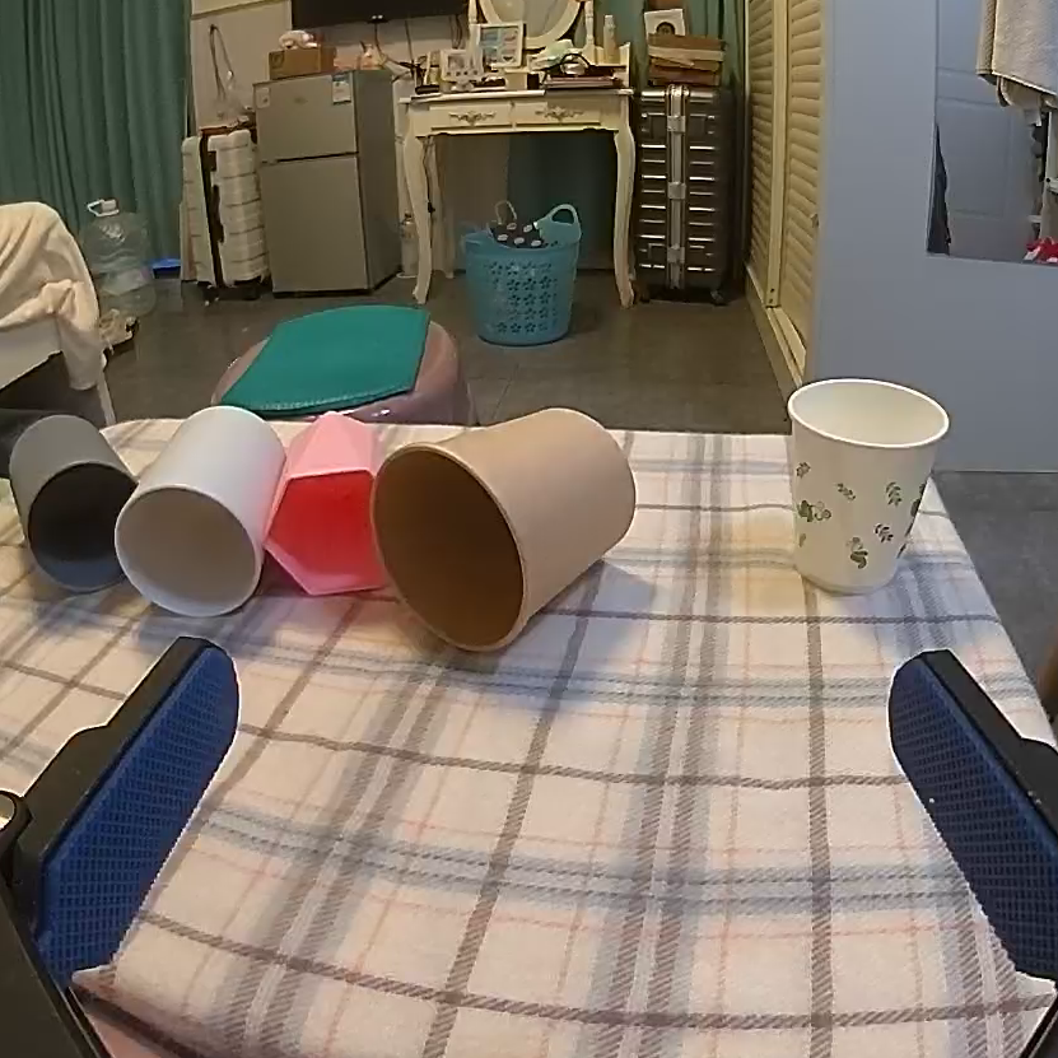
How long is the brown cup at pixel (465, 563)?
Options: 11.4 centimeters | 21.9 centimeters
Answer: 11.4 centimeters
how wide the brown cup at pixel (465, 563) is?
Options: 4.8 centimeters | 7.7 centimeters
Answer: 7.7 centimeters
How far off is the brown cup at pixel (465, 563) from the white cup at pixel (861, 447)?
Options: 4.0 centimeters | 18.2 centimeters | 8.5 centimeters
Answer: 18.2 centimeters
